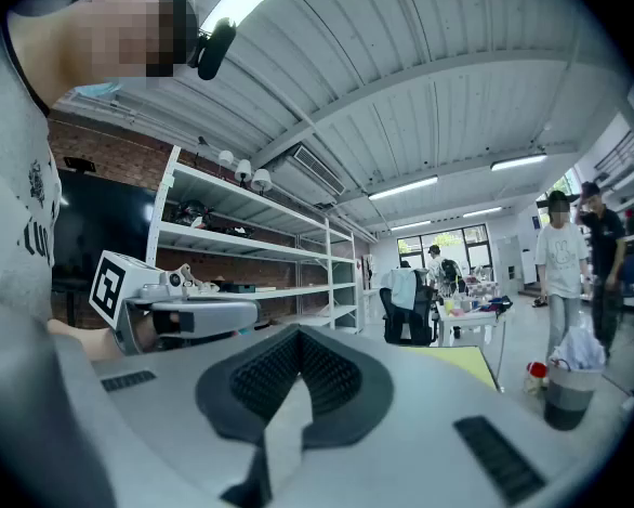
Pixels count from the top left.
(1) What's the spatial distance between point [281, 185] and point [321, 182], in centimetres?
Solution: Approx. 63.6 centimetres
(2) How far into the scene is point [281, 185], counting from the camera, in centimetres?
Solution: Approx. 233.2 centimetres
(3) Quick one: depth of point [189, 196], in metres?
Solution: Approx. 1.118 metres
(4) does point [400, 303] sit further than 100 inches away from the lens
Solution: No
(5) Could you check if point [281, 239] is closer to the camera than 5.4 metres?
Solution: Yes
